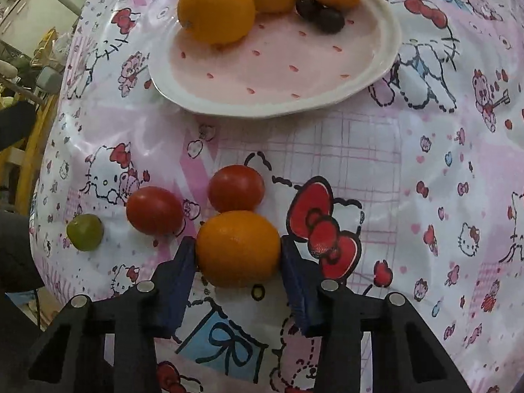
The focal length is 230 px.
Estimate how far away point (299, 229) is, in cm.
12.4
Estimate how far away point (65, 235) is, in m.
0.17
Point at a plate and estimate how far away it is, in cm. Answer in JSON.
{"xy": [287, 67], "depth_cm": 15.1}
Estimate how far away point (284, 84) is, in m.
0.15
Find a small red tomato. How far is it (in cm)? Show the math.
Position in the image: (237, 186)
Opposite edges: (208, 189), (264, 186)
Span in pixels = √((264 - 208)² + (189 - 186)²) = 56 px
Actual span ≈ 3.2 cm
Distance from the camera = focal length × actual span / span in pixels = 230 × 3.2 / 56 = 13.1 cm
